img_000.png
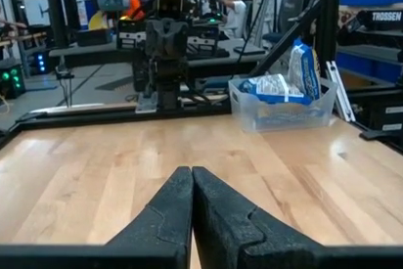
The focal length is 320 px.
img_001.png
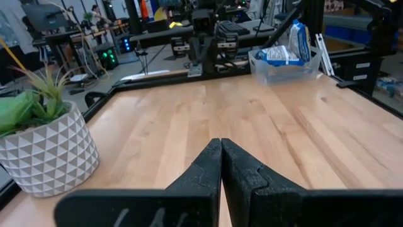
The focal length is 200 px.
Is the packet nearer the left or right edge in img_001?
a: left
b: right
b: right
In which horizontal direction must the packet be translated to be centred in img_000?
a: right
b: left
b: left
